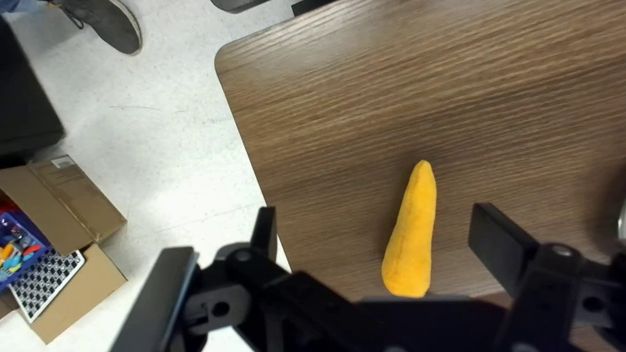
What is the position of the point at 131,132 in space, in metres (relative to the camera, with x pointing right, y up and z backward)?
(-0.539, 0.133, -1.063)

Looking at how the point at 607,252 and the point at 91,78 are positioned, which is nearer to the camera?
the point at 607,252

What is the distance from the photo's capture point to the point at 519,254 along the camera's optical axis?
12.6 centimetres

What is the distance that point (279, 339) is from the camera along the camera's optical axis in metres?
0.10

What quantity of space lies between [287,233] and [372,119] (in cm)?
13.3

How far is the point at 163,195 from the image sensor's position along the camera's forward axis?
1110 mm

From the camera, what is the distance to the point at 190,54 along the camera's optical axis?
97.2 centimetres

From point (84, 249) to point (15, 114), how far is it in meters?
0.40

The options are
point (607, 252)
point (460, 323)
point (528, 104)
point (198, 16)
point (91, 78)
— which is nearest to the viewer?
point (460, 323)

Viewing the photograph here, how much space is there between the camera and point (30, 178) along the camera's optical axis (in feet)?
3.12

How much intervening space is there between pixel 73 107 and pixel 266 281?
1219 millimetres

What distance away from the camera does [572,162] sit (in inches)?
11.33

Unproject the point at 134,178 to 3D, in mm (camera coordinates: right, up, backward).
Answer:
(-553, -5, -1107)

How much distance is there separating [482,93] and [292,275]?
0.802 ft

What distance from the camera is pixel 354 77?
0.936 feet

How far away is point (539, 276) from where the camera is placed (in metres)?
0.10

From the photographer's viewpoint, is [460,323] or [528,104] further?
[528,104]

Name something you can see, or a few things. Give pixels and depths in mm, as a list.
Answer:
- carrot [413, 235]: 267 mm
